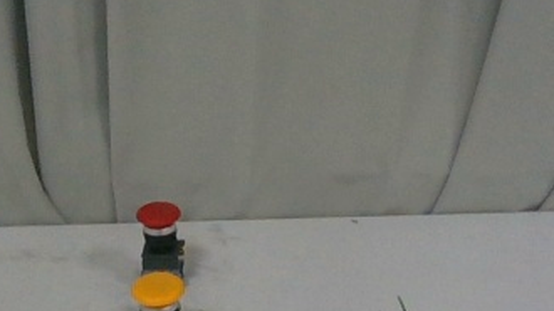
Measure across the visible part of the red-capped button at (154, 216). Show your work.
Physical span ≈ 3.7 cm
Edges: (136, 216), (180, 216)
Span in the image = 180 − 136 = 44 px
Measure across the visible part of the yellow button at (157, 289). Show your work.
Physical span ≈ 3.6 cm
Edges: (133, 289), (183, 289)
Span in the image = 183 − 133 = 50 px
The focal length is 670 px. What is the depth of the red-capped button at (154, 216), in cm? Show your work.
Depth = focal length × physical span / span in the image = 670 × 3.7 / 44 = 56.3 cm
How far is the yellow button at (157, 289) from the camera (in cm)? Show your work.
Depth = focal length × physical span / span in the image = 670 × 3.6 / 50 = 48.2 cm
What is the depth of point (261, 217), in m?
0.710
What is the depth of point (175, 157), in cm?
65.6
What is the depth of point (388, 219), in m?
0.711
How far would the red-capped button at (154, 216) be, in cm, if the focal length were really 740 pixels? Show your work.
Depth = focal length × physical span / span in the image = 740 × 3.7 / 44 = 62.2 cm
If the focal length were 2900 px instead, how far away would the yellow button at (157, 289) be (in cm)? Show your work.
Depth = focal length × physical span / span in the image = 2900 × 3.6 / 50 = 208.8 cm
